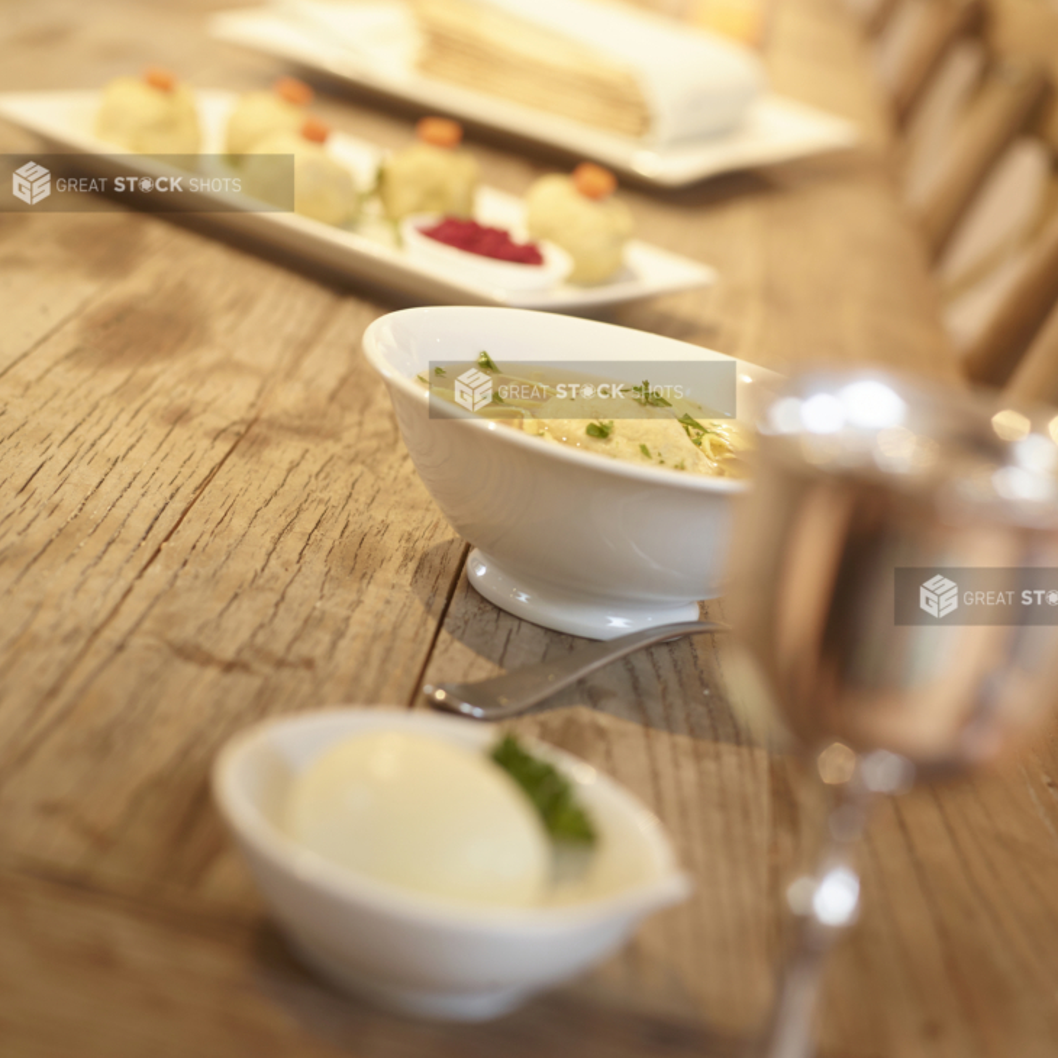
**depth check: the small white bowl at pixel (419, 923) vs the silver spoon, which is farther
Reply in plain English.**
Of the small white bowl at pixel (419, 923) and the silver spoon, the one farther from the camera is the silver spoon.

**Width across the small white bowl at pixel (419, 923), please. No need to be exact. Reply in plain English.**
The width across the small white bowl at pixel (419, 923) works out to 9 centimeters.

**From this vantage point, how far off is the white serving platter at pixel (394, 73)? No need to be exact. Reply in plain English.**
In this image, the depth of the white serving platter at pixel (394, 73) is roughly 111 centimeters.

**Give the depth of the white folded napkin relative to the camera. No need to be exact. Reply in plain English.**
The distance between the lens and the white folded napkin is 110 centimeters.

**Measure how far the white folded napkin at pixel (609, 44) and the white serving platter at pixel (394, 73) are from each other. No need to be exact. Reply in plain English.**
The vector from the white folded napkin at pixel (609, 44) to the white serving platter at pixel (394, 73) has a length of 10 centimeters.

